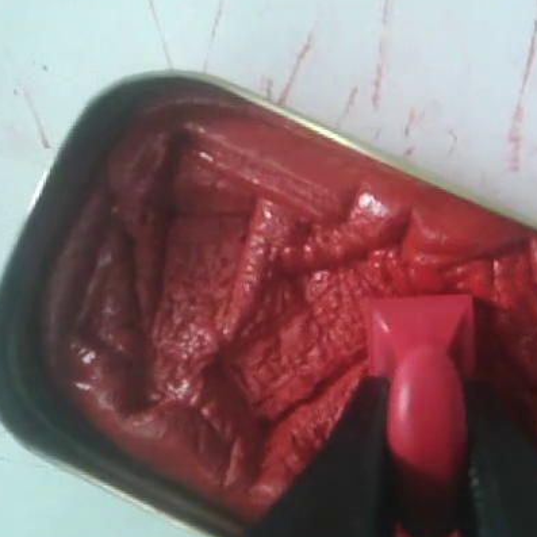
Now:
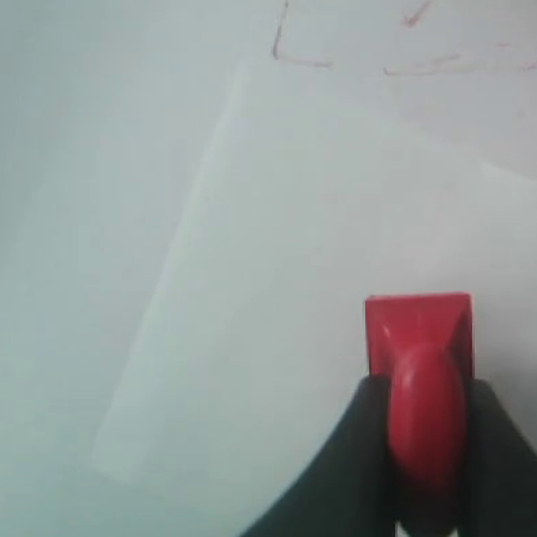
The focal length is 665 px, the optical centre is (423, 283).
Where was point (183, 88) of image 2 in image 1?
out of view
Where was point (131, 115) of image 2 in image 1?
out of view
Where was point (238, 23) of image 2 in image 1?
out of view
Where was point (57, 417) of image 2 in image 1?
out of view
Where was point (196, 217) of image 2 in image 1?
out of view
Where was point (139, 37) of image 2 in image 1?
out of view
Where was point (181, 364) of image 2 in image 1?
out of view
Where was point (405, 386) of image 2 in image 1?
moved
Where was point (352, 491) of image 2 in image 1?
on the gripper
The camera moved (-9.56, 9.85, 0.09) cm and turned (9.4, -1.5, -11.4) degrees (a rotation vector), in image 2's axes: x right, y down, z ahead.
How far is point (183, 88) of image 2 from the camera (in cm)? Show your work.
In image 1: out of view, so can't triangulate
Estimated depth ~ 17.8 cm
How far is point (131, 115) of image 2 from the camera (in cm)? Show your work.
In image 1: out of view, so can't triangulate
Estimated depth ~ 17.9 cm
